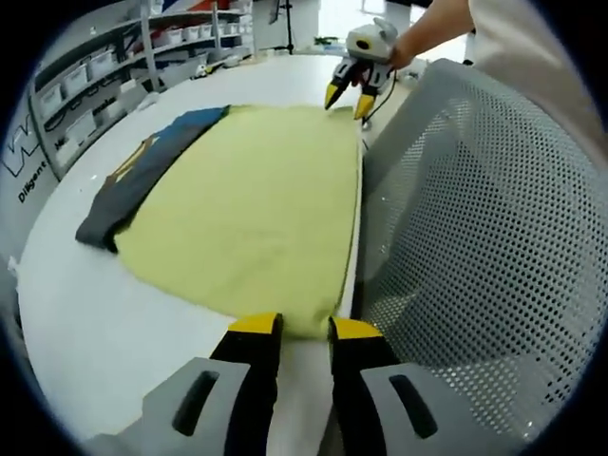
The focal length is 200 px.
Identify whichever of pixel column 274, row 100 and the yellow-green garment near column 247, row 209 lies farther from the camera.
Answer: pixel column 274, row 100
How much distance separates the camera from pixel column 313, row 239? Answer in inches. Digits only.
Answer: 6
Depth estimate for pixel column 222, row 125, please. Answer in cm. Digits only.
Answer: 30
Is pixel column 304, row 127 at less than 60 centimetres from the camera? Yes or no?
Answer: Yes.
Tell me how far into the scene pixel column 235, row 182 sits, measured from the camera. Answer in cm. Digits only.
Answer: 21
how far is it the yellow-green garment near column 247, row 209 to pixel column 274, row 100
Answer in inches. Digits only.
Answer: 13
